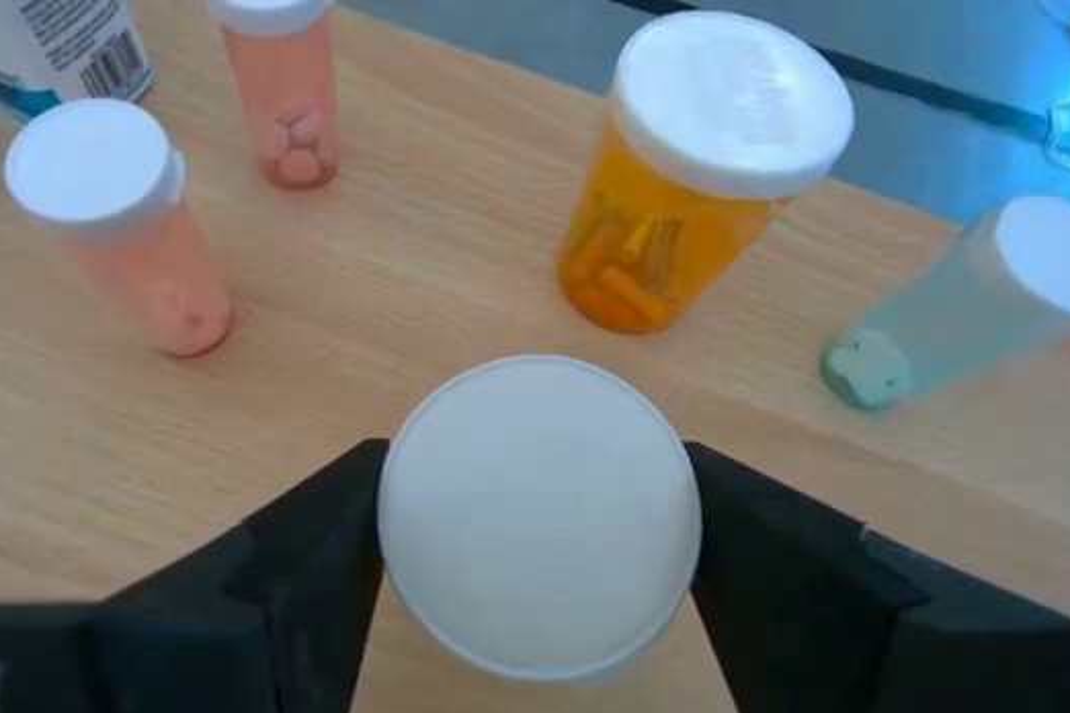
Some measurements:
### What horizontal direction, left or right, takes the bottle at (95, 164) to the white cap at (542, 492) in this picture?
right

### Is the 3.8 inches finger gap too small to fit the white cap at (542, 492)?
no

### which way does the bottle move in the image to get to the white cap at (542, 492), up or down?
down

